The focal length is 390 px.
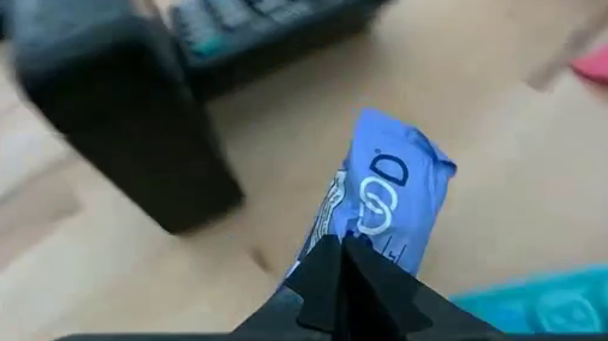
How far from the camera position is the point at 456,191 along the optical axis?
172 mm

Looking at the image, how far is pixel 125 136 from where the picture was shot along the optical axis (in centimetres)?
13.2

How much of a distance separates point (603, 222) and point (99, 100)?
189 mm

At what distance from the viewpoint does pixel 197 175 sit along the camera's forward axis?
16.3 cm

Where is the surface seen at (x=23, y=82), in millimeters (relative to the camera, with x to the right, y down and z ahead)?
(-79, -25, 111)

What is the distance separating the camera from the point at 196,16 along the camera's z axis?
0.831 ft

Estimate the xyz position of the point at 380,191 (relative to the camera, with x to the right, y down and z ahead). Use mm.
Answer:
(22, 6, 110)

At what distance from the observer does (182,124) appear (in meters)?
0.142

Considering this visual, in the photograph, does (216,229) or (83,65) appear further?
(216,229)

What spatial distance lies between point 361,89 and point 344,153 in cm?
4.4

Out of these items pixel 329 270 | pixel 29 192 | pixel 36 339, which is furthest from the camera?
pixel 29 192

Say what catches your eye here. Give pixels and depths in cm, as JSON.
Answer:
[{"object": "blue packet", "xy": [382, 201], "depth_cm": 10.9}]

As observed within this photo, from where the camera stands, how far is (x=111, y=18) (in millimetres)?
116

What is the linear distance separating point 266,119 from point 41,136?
156 millimetres

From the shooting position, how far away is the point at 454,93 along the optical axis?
20.3 centimetres

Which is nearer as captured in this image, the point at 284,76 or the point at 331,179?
the point at 331,179

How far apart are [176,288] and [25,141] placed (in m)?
0.168

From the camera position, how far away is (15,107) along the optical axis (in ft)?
0.924
